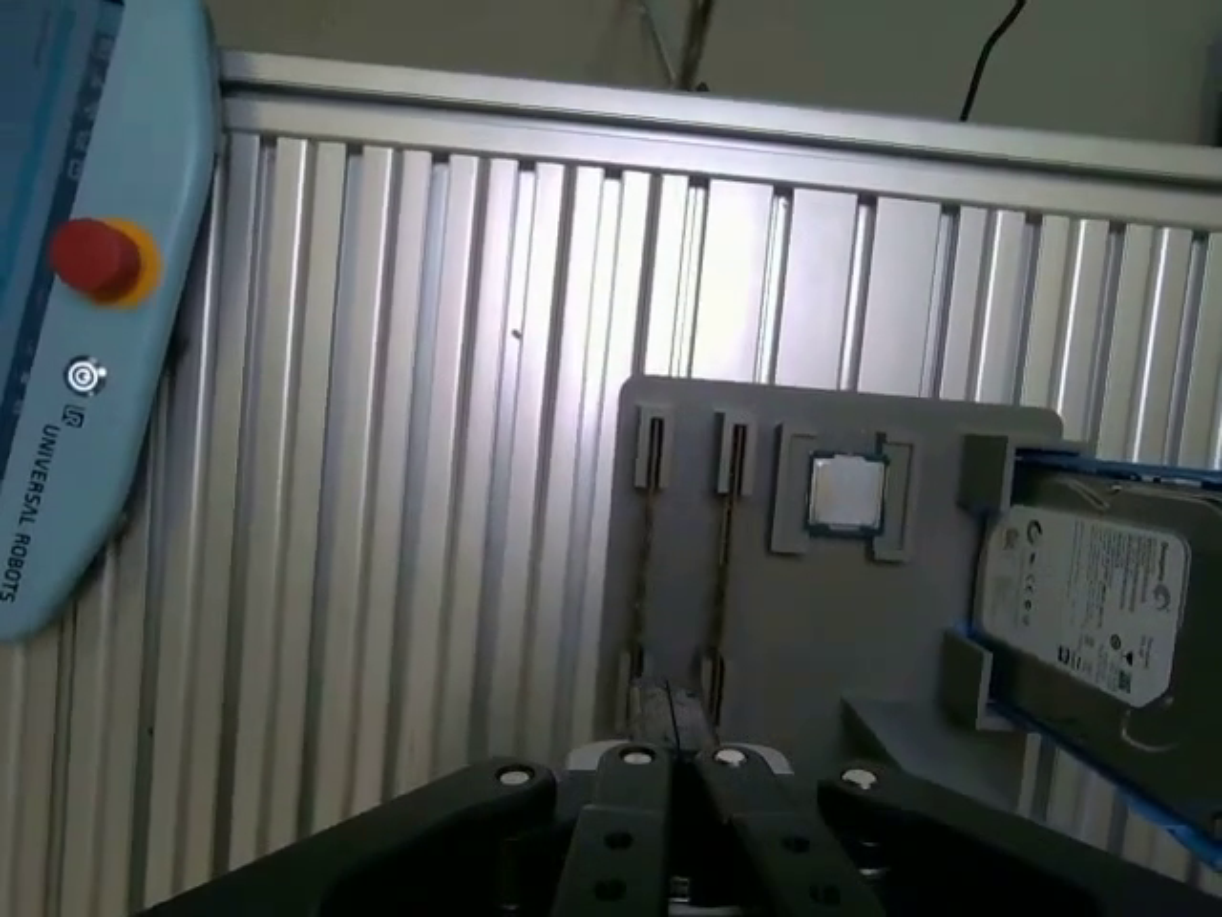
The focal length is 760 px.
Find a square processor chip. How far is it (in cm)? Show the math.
Location: (846, 493)
Edges: (842, 532), (850, 455)
Apparent size = sqrt((850 - 842)^2 + (532 - 455)^2) = 77 px
Actual size: about 3.5 cm
Distance = focal length * actual size / apparent size = 760 * 3.5 / 77 = 34.5 cm
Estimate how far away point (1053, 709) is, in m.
0.285
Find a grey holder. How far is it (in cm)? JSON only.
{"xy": [842, 631], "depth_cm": 35.1}
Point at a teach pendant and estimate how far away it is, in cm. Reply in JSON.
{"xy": [88, 289], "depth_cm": 29.6}
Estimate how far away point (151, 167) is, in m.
0.311
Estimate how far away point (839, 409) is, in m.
0.344
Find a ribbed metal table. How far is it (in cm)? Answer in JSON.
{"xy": [442, 478], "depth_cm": 35.4}
